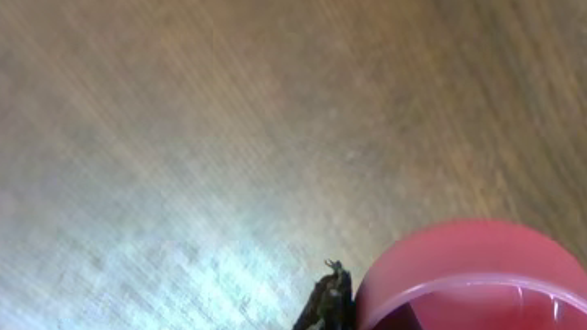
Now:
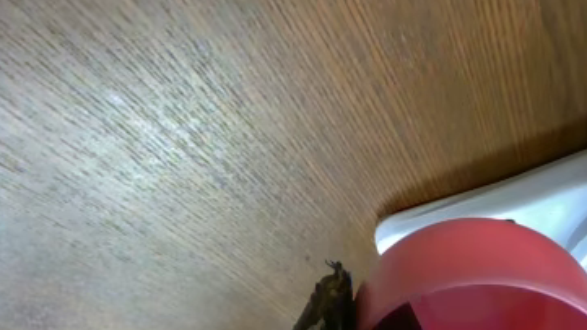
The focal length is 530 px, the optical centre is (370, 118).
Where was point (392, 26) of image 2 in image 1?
hidden
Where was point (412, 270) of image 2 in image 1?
on the gripper
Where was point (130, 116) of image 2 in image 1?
out of view
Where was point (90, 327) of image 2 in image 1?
out of view
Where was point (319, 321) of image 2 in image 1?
on the gripper
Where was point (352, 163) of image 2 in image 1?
out of view
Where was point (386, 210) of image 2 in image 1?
out of view
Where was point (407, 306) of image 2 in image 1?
on the gripper
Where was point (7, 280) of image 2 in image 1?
out of view
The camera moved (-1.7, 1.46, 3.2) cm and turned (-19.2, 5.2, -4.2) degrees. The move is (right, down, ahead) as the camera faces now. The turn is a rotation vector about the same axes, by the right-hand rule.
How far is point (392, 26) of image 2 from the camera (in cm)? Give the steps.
In image 1: hidden, so can't triangulate
Estimated depth ≈ 16.9 cm
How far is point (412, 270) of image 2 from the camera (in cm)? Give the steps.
In image 1: it moves with the camera, so can't triangulate
Estimated depth ≈ 8.5 cm
